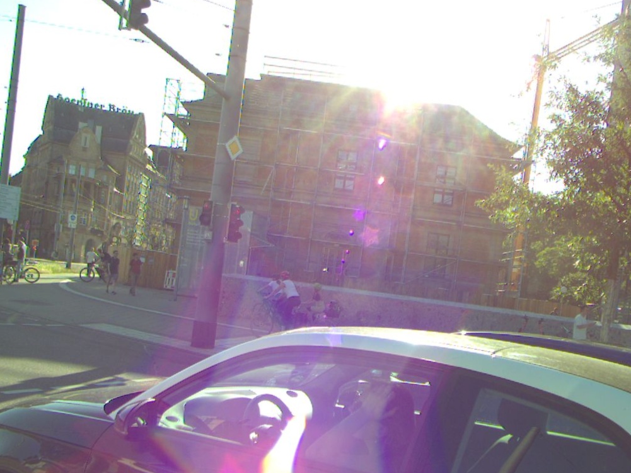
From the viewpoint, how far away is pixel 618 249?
29.9 feet

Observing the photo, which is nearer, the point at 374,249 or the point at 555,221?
the point at 555,221

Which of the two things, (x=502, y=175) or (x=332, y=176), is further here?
(x=332, y=176)

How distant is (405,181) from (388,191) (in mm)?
1289

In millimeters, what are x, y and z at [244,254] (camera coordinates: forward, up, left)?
(29060, -830, 3295)

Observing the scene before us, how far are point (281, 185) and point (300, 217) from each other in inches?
98.2

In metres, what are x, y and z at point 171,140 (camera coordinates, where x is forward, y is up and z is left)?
(37.56, 5.40, 8.47)

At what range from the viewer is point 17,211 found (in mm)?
24870

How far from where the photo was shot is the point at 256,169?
127 feet

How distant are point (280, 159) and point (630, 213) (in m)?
30.3

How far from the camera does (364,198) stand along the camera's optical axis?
37554 millimetres

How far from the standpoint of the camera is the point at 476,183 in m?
38.3

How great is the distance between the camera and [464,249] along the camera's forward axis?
38046 mm

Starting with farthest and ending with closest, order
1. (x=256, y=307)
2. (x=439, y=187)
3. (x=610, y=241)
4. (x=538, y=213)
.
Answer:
(x=439, y=187) > (x=256, y=307) > (x=538, y=213) > (x=610, y=241)

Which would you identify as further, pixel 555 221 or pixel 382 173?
pixel 382 173

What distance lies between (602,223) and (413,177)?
2987 centimetres

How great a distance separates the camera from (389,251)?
38.1m

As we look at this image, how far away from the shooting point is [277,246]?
38.4 metres

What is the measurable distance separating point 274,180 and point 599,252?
30.3 meters

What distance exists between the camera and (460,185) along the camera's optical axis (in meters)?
38.4

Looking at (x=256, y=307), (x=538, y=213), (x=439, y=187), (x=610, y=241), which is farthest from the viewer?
(x=439, y=187)

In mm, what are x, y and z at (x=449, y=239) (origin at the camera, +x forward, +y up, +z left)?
(38163, -162, -8269)

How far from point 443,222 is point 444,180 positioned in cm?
278
